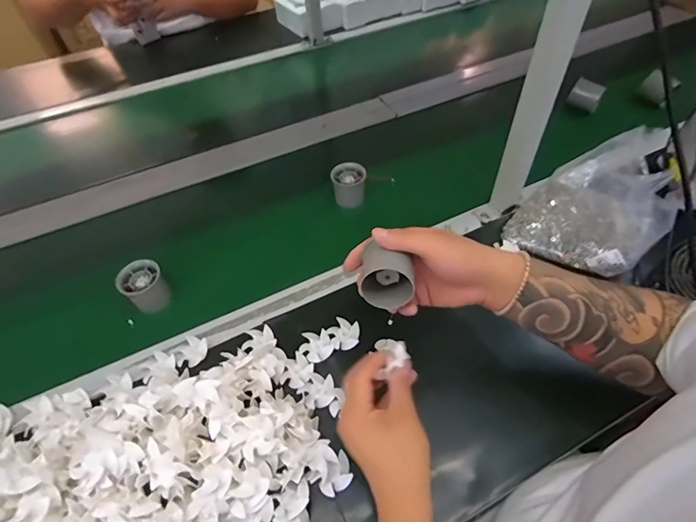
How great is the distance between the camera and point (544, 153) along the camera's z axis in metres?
0.853

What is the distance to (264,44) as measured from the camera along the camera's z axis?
1.269 metres

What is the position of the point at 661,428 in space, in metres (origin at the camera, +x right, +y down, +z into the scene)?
(0.212, 0.113, 0.271)

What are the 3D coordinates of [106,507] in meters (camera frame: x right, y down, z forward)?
(-0.229, 0.235, 0.382)

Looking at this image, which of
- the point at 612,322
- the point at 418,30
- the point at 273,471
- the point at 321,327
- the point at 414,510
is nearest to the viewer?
the point at 414,510

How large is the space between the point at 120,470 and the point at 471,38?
1404mm

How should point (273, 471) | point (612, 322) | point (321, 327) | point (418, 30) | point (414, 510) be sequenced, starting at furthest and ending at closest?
point (418, 30) → point (321, 327) → point (273, 471) → point (612, 322) → point (414, 510)

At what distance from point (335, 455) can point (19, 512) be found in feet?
0.956

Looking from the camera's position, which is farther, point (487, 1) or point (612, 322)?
point (487, 1)

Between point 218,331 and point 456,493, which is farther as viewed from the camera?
point 218,331

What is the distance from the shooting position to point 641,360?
37.8 centimetres

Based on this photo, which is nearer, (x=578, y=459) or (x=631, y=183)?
(x=578, y=459)

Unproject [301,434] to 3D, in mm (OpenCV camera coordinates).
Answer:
(-49, 183, 423)

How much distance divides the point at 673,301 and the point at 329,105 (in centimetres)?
101.2

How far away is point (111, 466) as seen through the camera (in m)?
0.387

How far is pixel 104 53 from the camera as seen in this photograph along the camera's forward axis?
128.1cm

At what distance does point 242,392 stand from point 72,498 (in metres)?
0.181

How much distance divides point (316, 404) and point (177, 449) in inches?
5.93

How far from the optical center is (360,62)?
1.170 meters

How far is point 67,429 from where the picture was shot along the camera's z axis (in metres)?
0.434

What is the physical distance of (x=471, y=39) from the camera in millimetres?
1270

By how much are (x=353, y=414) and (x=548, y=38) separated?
0.462 m

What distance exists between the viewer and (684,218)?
1.611 feet
